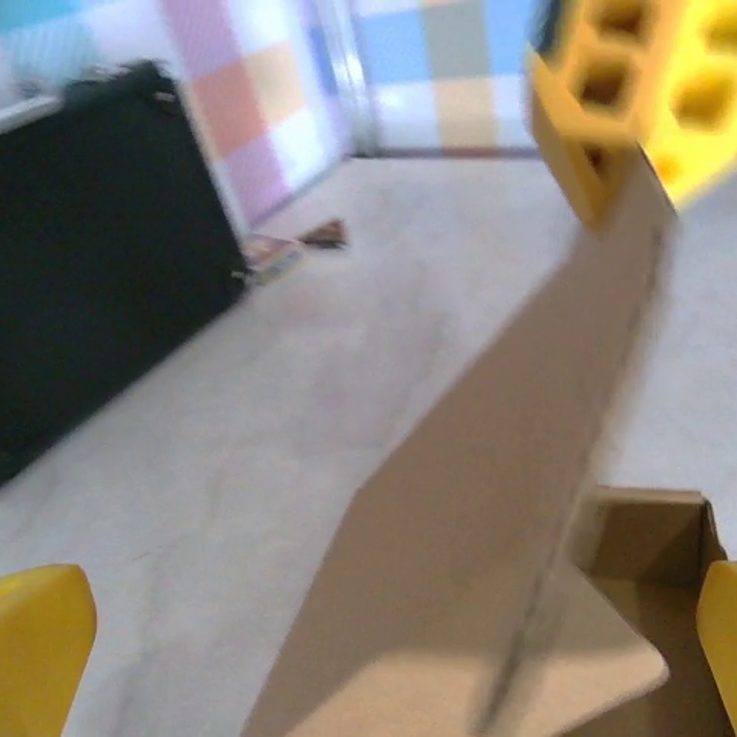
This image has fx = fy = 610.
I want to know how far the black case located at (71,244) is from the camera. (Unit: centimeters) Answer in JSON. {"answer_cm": 42.5}
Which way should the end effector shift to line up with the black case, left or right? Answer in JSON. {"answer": "left"}
